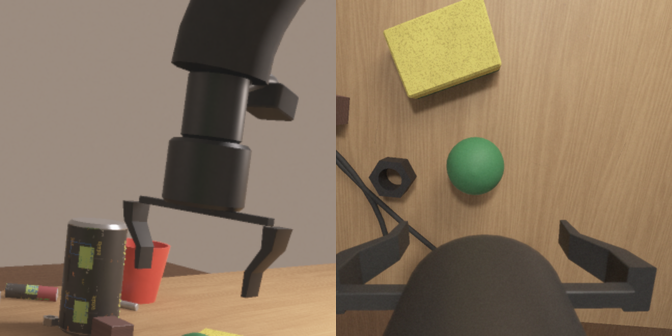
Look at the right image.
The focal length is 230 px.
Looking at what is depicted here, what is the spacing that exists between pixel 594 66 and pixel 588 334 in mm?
1808

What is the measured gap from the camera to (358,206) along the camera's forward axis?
0.250 m

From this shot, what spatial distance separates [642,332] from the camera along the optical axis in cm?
154.6

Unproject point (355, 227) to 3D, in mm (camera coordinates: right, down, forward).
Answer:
(-178, 72, 256)

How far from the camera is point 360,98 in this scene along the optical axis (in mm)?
222

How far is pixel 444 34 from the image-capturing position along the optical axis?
192 millimetres

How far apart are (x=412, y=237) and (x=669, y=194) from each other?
0.306 metres

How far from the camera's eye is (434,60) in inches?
7.73

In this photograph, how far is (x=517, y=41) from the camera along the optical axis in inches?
8.75

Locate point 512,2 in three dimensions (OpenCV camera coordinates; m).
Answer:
(0.008, -0.156, 0.214)

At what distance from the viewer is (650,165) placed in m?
0.265

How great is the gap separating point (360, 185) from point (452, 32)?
185 millimetres

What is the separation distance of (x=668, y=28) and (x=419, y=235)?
33.7 centimetres

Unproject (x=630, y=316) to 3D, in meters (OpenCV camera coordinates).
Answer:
(0.167, 0.199, 0.316)

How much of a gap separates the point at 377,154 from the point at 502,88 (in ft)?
0.506

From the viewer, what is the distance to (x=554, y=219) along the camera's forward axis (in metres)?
0.273

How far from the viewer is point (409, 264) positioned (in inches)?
10.76
